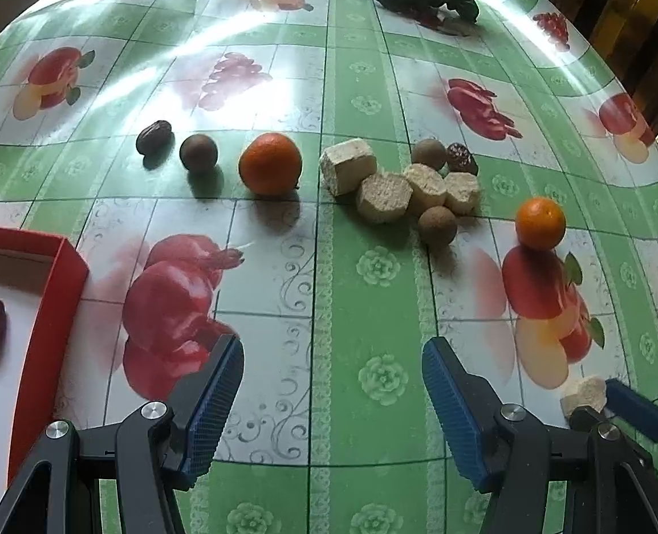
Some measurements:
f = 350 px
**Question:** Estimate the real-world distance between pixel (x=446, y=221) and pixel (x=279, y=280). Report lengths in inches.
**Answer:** 3.6 inches

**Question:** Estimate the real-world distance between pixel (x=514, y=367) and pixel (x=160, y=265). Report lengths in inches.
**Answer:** 7.7 inches

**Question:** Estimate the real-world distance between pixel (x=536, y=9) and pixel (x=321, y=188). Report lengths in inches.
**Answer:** 19.3 inches

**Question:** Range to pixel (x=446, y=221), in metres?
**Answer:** 0.178 metres

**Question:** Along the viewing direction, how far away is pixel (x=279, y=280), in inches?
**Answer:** 6.8 inches

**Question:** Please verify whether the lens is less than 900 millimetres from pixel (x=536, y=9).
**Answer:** yes

